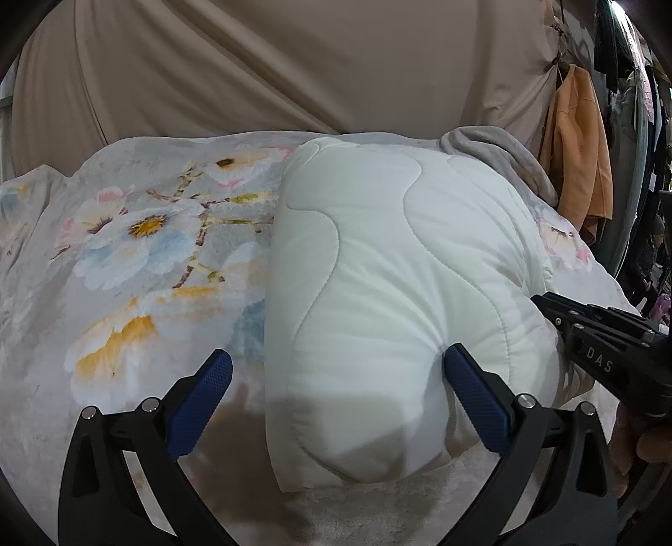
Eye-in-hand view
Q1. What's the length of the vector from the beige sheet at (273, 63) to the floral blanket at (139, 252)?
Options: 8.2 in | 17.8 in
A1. 17.8 in

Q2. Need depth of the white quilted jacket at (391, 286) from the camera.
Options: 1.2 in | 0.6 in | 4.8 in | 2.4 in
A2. 4.8 in

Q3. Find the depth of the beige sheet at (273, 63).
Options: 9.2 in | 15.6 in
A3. 15.6 in

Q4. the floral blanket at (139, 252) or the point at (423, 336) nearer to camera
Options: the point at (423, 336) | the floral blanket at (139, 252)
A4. the point at (423, 336)

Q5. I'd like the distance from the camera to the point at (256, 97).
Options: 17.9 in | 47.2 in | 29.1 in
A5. 17.9 in

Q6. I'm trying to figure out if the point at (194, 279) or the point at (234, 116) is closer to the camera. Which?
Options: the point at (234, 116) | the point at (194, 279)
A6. the point at (194, 279)

